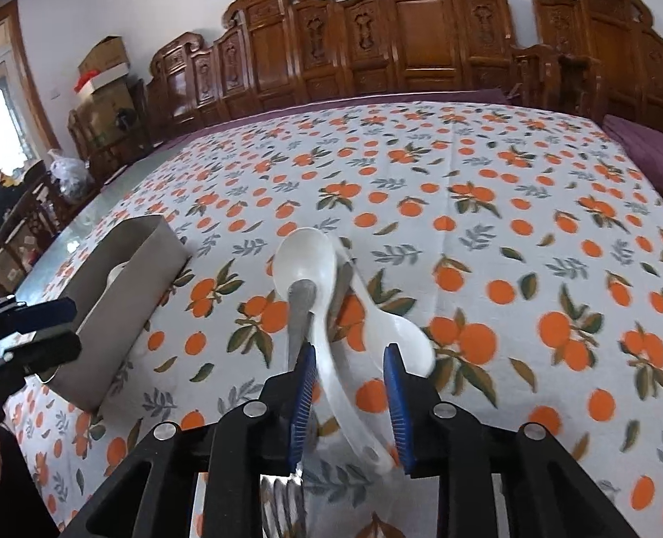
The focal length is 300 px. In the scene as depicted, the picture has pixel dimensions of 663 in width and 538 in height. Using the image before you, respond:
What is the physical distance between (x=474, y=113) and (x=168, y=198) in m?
0.555

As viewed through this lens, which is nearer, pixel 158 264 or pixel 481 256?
pixel 481 256

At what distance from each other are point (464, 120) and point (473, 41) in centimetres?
80.8

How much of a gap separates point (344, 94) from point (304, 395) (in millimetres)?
1313

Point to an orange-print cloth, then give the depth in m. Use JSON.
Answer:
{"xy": [546, 243], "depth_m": 0.197}

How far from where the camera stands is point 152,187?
1.833 feet

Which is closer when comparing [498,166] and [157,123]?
[498,166]

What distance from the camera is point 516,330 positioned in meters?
0.156

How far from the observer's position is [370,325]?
0.183 meters

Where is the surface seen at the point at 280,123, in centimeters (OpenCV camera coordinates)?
(-11.6, -32.2, 60.6)

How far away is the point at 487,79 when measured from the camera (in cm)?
86.3

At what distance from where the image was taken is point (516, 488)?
47mm

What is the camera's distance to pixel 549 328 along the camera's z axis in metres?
0.149

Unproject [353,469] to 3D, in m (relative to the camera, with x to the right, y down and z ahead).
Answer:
(0.010, 0.100, 0.127)

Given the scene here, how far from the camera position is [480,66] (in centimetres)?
84.6

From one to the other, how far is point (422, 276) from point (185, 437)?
0.590 feet

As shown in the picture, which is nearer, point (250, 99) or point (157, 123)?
point (250, 99)

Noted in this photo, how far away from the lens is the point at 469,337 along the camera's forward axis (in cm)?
16.3
